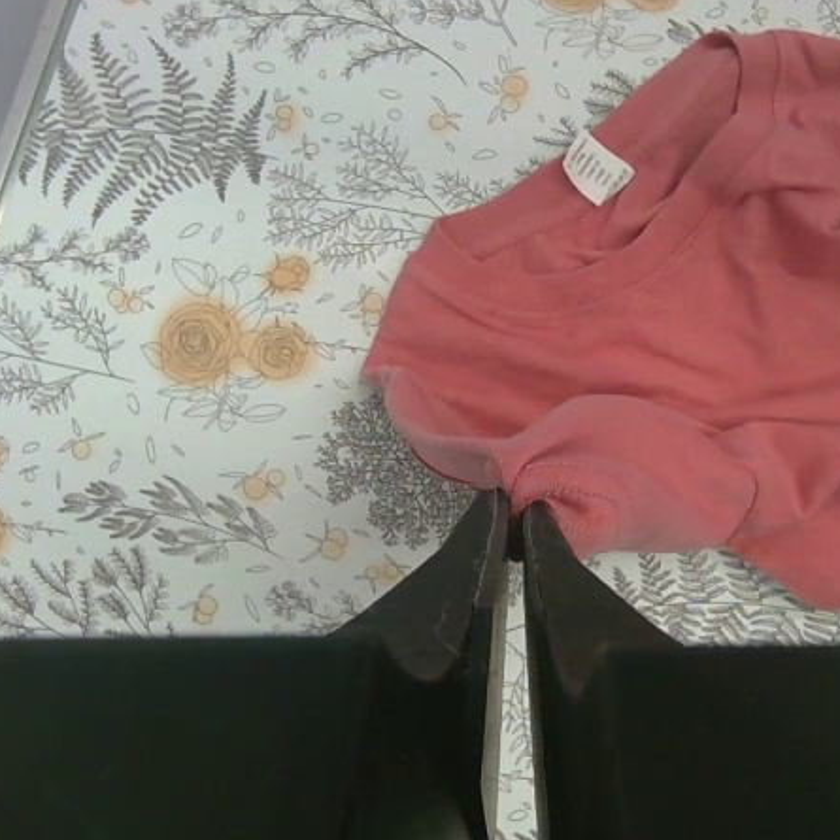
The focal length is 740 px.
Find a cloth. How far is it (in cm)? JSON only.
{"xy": [831, 352], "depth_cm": 35.0}
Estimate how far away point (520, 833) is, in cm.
33.9
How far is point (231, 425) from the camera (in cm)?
35.9
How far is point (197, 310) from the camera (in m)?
0.365
